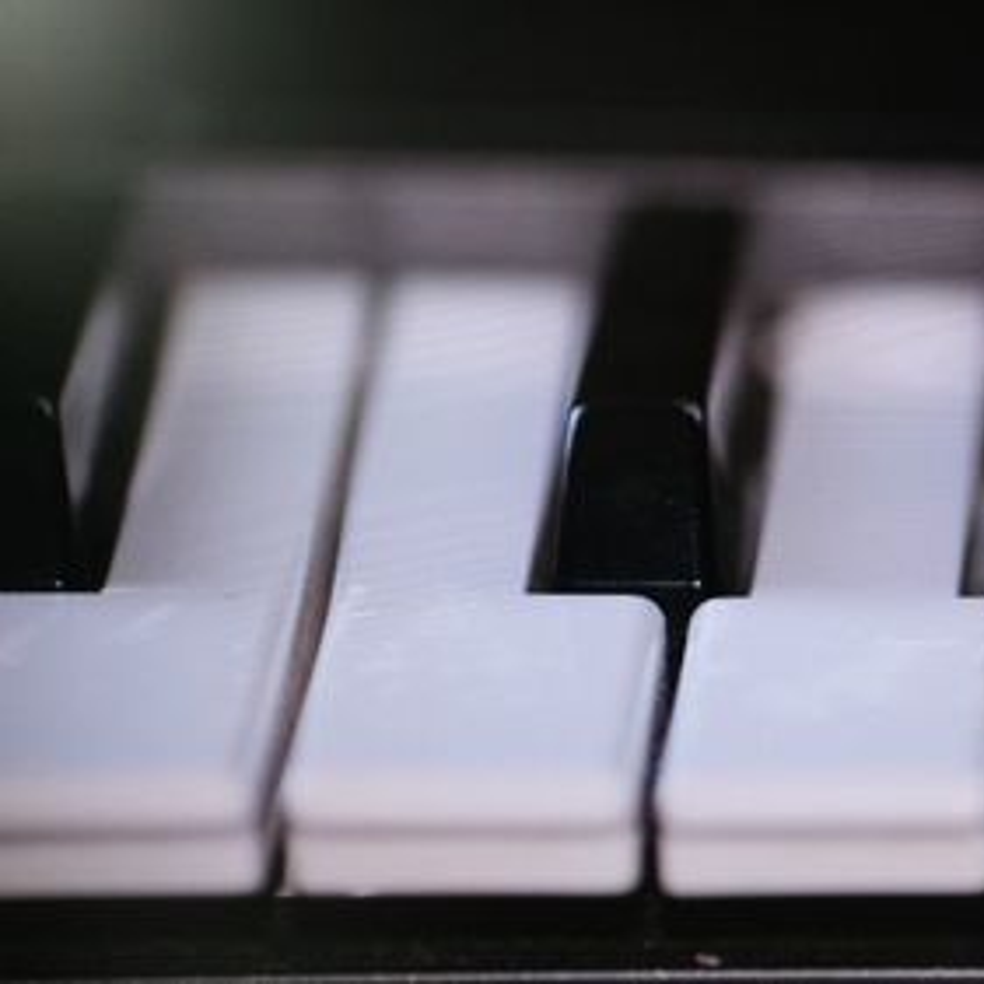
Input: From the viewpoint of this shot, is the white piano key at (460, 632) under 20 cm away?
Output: no
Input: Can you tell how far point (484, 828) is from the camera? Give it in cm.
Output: Roughly 28.4 cm.
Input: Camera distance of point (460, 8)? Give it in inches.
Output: Around 12.1 in.
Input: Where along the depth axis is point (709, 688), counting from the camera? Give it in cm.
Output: 28.7 cm, roughly.
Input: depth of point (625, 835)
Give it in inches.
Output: 11.1 in or so.
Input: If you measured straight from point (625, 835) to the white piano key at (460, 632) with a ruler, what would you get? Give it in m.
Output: I get 0.021 m.
